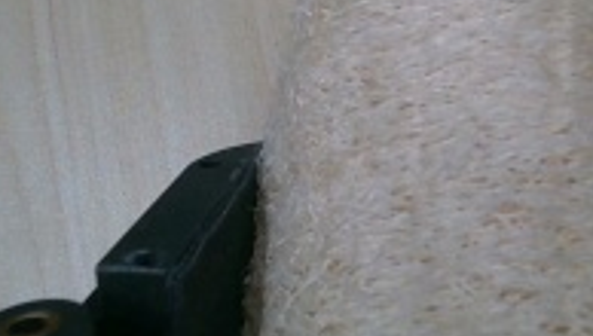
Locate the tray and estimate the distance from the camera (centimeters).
I can't find the tray in this picture.
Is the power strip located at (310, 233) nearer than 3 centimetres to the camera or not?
I can't spot any power strip.
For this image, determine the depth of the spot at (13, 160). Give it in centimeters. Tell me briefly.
Maybe 15.3 centimetres.
